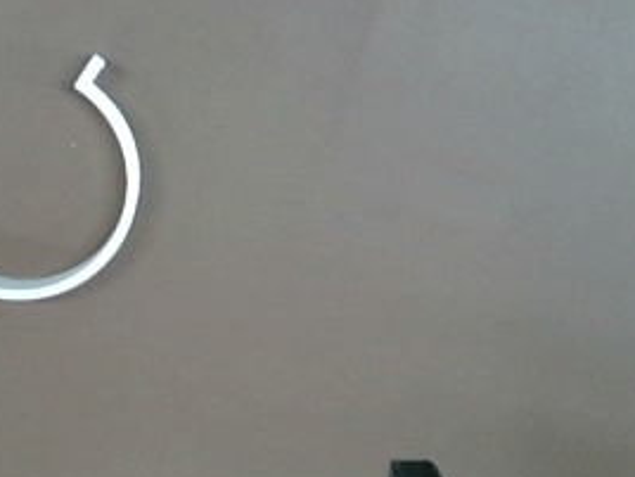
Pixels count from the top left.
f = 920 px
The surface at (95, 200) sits 23.9 inches from the camera.
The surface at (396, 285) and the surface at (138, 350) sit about 7.2 inches from each other.
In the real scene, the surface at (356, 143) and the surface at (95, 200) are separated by 7.1 inches, point to point.
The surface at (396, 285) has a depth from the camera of 25.7 inches.
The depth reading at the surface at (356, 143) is 24.7 inches.
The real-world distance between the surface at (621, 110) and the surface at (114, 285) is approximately 14.3 inches.
